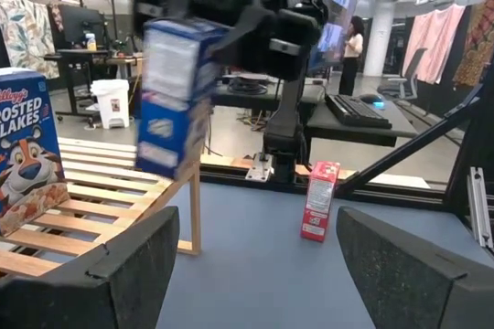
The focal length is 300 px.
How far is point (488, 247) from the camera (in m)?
0.510
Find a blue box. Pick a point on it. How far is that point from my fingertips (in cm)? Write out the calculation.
Where the fingertips would meet: at (259, 219), depth ≈ 11.0 cm
Blue box: at (181, 68), depth ≈ 21.1 cm
Ahead = object depth − fingertip depth = 21.1 − 11.0 = 10.1 cm
Right of the fingertips ≈ -4.6 cm
Down from the fingertips ≈ -8.9 cm
Distance = √(ahead² + right² + down²) = √(10.1² + (-4.6)² + (-8.9)²) = 14.2 cm
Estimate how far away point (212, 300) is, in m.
0.393
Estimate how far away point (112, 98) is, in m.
3.738
